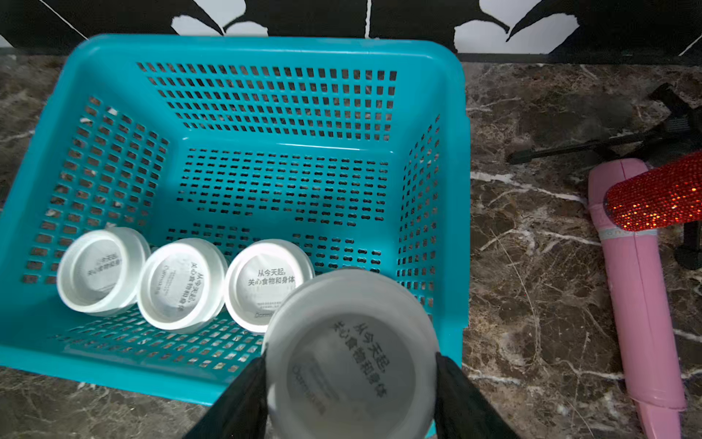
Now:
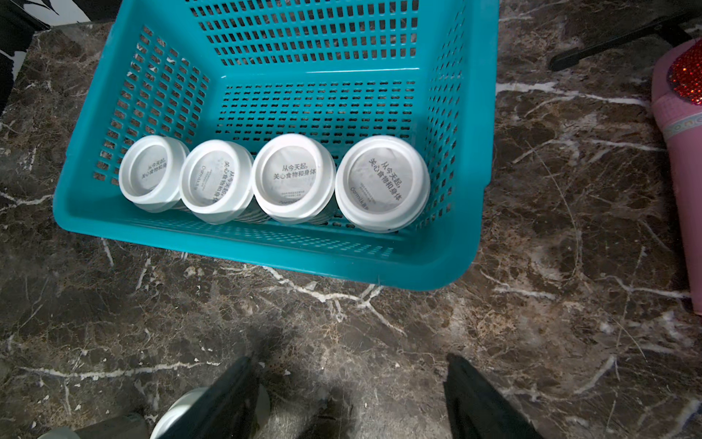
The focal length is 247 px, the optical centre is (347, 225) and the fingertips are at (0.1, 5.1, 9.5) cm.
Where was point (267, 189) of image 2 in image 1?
[241, 298]
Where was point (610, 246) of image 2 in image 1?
[562, 332]
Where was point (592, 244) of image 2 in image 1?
[548, 330]
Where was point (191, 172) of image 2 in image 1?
[152, 275]
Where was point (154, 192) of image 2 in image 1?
[105, 301]
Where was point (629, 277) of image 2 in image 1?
[577, 361]
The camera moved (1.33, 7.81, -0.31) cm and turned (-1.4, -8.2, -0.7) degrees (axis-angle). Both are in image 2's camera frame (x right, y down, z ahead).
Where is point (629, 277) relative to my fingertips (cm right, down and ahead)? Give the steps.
Same point in image 1: (577, 361)
Lens distortion: small
With the camera's turn undone = (577, 361) rotated by (1.4, 8.2, 0.7) degrees = (647, 378)
Parallax in y = 378 - 277 = 101 px
Pixels from centre = 378 - 225 = 153 px
Depth = (focal length × move down - pixels from centre × move ahead) / parallax = (247 × 7.81 - 153 × (-0.31)) / 101 = (1929.07 - (-47.43)) / 101 = 1976.5 / 101 = 19.6 cm
Right of the camera ≈ 22.5 cm
Down from the camera ≈ 3.8 cm
Offset = (right, down, depth) - fingertips = (22.5, 3.8, 19.6) - (0.1, 5.1, 9.5) = (22.4, -1.3, 10.1) cm
Between the fingers? no
